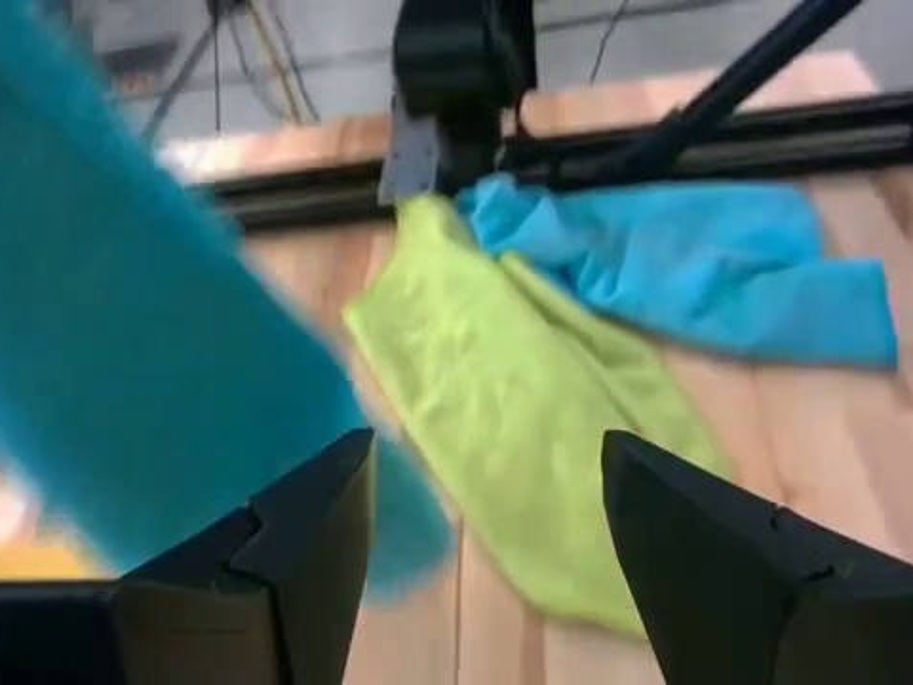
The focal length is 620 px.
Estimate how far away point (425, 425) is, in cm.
39.8
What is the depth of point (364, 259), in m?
0.520
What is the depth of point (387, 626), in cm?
32.9
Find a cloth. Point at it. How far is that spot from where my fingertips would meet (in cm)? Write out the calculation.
Where the fingertips would meet: at (490, 456), depth ≈ 11.0 cm
Cloth: at (691, 259), depth ≈ 42.5 cm
Ahead = object depth - fingertip depth = 42.5 - 11.0 = 31.5 cm
Right of the fingertips ≈ 16.9 cm
Down from the fingertips ≈ -8.0 cm
Straight-line distance = √(ahead² + right² + down²) = √(31.5² + 16.9² + (-8.0)²) = 36.6 cm
